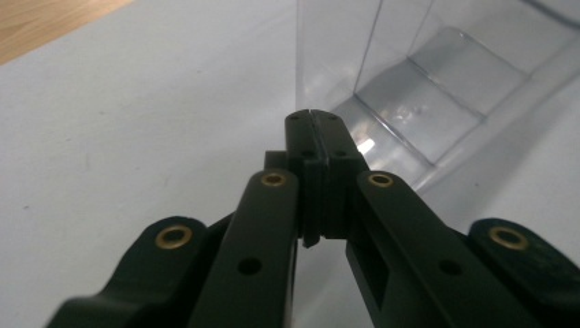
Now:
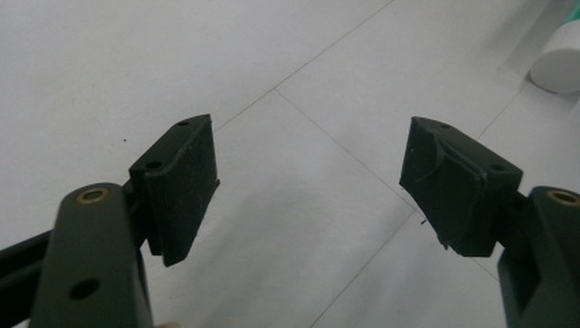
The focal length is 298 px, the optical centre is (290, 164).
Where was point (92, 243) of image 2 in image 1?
on the gripper
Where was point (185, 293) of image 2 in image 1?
out of view
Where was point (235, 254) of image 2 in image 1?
out of view
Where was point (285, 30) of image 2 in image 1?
out of view
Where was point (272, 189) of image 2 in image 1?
out of view
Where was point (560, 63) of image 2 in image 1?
out of view
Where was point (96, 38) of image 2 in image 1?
out of view
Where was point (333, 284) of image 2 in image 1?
out of view
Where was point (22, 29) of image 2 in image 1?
out of view
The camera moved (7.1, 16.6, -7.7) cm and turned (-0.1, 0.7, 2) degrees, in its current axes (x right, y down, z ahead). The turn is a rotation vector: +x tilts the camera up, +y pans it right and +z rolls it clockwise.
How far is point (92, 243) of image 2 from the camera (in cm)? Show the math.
Same point in image 1: it moves with the camera, so can't triangulate
Depth ≈ 6.0 cm
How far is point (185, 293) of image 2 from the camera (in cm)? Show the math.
Same point in image 1: out of view, so can't triangulate
Depth ≈ 11.5 cm
